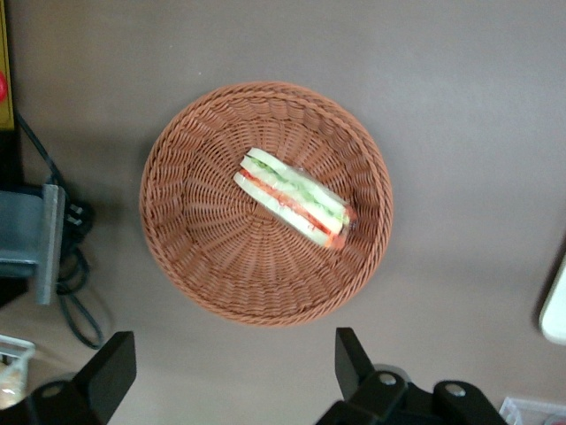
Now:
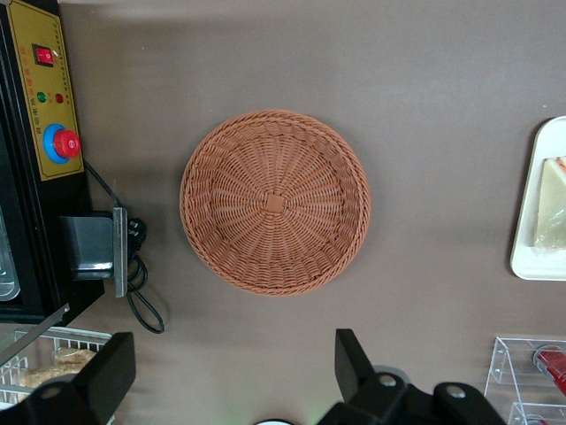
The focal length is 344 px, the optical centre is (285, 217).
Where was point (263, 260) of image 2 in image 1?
[241, 276]
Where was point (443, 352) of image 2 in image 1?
hidden
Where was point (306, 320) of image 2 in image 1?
[284, 354]
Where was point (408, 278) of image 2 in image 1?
[415, 319]
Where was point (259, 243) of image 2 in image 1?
[239, 254]
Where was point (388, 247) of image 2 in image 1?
[398, 279]
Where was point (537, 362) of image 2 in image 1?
out of view
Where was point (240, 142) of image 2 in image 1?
[233, 122]
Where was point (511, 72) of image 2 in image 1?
out of view
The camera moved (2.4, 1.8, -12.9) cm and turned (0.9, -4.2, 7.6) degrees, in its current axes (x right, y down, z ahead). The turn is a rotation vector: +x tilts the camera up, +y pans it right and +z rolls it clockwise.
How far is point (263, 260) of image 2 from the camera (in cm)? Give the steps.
Same point in image 1: (241, 276)
Lens distortion: small
Corrected for the turn = (241, 276) rotated by (-0.9, 4.2, -7.6) degrees = (275, 285)
Disparity in y = 285 - 260 = 25 px
Pixels from centre = 285 - 217 = 68 px
Depth = (focal length * move down - pixels from centre * move ahead) / disparity = (344 * 1.8 - 68 * (-12.9)) / 25 = (619.2 - (-877.2)) / 25 = 1496.4 / 25 = 59.9 cm
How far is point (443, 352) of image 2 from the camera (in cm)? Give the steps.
Same point in image 1: hidden, so can't triangulate
Depth by eye ≈ 64.0 cm
